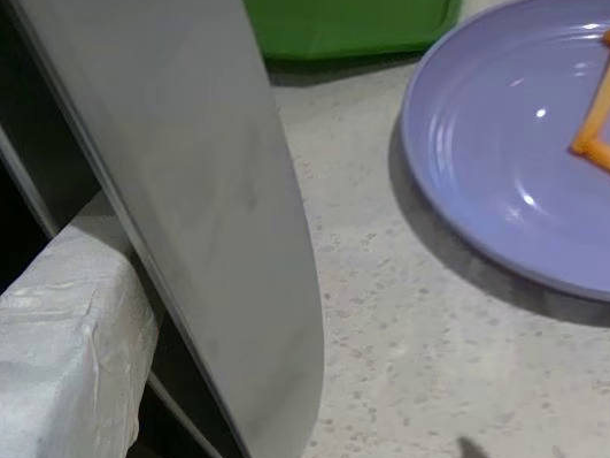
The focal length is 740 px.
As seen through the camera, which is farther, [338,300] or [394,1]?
[394,1]

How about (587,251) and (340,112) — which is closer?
(587,251)

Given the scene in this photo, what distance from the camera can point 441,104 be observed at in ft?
1.123

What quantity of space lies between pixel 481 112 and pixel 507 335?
11.7 centimetres

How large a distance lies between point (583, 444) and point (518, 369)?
1.38 inches

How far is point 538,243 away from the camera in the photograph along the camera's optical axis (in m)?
0.287

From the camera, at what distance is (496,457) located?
0.247m

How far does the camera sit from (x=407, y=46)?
38.3 cm

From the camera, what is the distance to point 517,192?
311 mm

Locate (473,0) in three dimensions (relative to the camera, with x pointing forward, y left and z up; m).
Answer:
(0.422, -0.099, 0.133)

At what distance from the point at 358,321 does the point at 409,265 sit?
0.110 ft

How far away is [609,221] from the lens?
0.965 ft

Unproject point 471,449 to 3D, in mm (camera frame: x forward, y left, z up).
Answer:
(250, -58, -76)

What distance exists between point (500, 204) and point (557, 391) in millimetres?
85

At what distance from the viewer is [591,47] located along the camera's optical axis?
1.203 feet

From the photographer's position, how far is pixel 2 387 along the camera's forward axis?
8.2 cm

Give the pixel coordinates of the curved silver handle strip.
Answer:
(134, 40)
